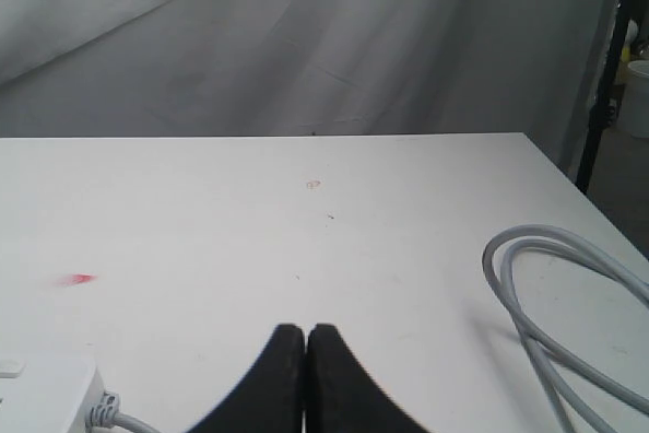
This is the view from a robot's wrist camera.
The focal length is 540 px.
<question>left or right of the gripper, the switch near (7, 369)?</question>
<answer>left</answer>
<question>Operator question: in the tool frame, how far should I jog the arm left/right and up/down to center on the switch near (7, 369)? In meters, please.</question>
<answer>0.168 left; 0.105 down</answer>
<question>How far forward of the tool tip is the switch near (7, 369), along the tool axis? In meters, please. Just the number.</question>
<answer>0.170</answer>
